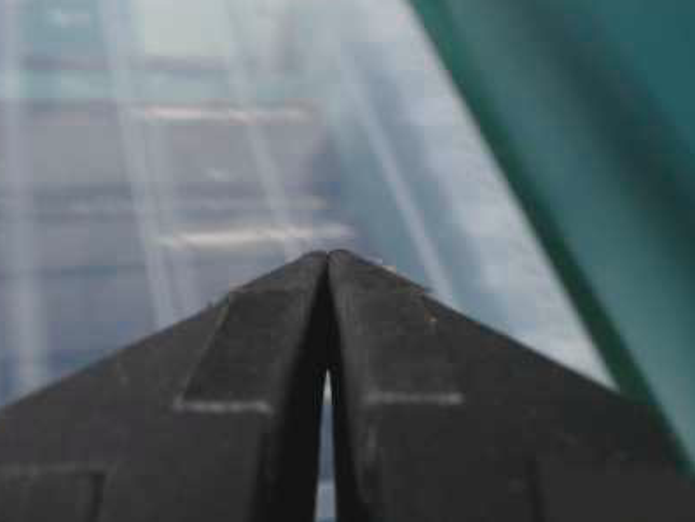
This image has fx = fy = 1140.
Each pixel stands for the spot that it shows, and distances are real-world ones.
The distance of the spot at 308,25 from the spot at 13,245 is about 18.1 cm.
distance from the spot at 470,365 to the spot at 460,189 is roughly 31.6 cm
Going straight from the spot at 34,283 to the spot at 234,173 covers 9.9 cm.
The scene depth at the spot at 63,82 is 47.1 cm.
